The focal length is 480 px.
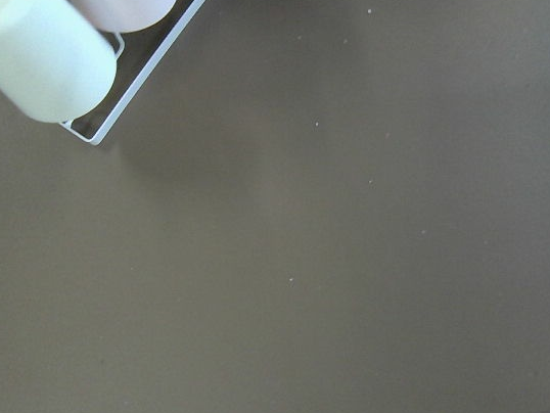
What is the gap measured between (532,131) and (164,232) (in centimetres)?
31.8

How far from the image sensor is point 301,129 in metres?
0.403

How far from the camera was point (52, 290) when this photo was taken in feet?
1.284

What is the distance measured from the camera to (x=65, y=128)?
15.65 inches

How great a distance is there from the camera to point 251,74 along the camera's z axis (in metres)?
0.408

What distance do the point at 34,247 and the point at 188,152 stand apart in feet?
0.497

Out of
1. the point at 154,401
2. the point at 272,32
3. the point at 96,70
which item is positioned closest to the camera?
the point at 96,70

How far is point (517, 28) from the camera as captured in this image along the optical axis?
1.330ft

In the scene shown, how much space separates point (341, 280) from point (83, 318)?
0.215 meters

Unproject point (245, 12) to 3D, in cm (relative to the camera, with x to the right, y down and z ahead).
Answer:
(-2.5, -16.6, 41.2)

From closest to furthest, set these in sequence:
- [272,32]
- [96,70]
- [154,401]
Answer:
[96,70]
[154,401]
[272,32]

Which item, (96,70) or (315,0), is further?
(315,0)

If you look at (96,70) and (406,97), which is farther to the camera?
(406,97)

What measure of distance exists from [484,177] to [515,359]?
14.9cm

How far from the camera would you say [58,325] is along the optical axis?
1.274 ft

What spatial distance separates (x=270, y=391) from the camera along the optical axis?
0.382m

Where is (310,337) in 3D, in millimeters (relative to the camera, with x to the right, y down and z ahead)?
(29, 107, 386)

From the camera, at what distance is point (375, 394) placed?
38.1 cm

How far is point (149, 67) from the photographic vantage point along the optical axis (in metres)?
0.407

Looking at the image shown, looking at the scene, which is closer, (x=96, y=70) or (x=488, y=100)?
(x=96, y=70)

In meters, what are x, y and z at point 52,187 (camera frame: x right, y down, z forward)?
(-0.188, -0.016, 0.400)

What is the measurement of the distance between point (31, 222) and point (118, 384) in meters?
0.154

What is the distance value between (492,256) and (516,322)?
0.057 metres
